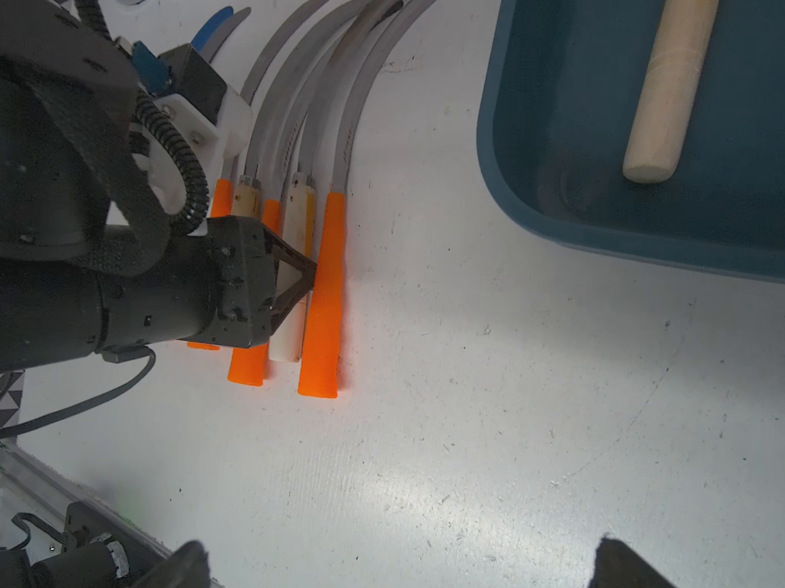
Based on this wrist cam shot, is the blue tray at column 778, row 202 left of where the TCP is now? Yes or no? No.
tcp to the blue tray along the approach axis, how far
In cm, please. No need to be exact. 13 cm.
